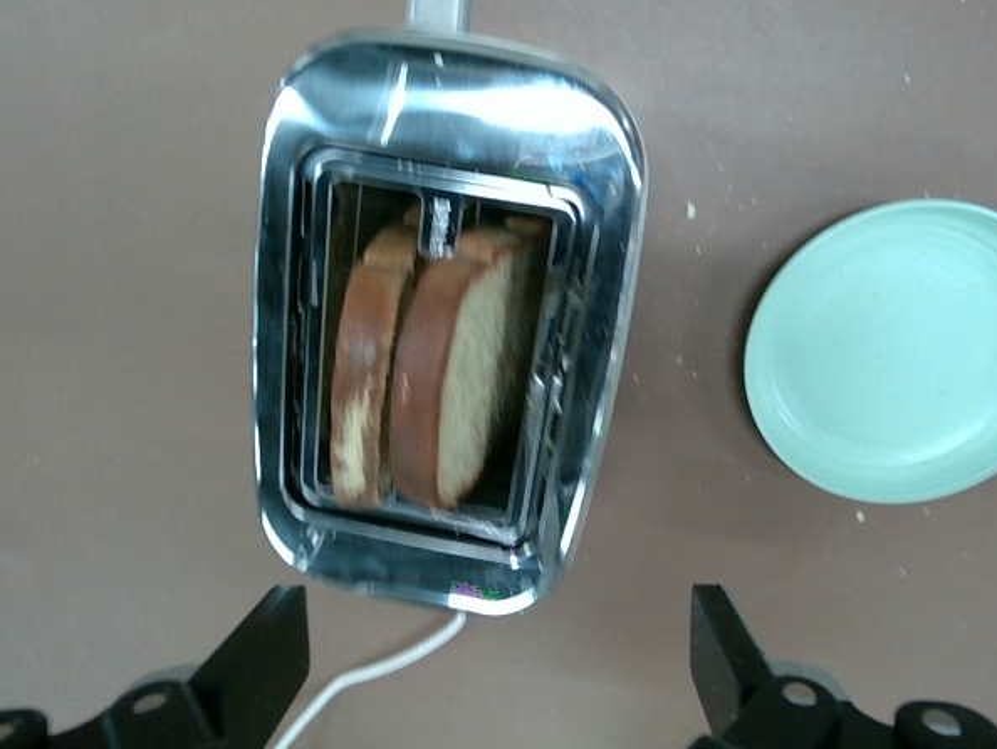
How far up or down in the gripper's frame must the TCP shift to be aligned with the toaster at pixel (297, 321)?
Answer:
66 mm up
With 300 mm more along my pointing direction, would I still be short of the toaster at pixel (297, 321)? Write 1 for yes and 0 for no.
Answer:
0
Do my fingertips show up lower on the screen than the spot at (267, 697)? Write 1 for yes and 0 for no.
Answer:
0
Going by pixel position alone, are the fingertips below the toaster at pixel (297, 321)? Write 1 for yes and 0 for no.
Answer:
1
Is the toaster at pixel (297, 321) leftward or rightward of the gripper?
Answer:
left
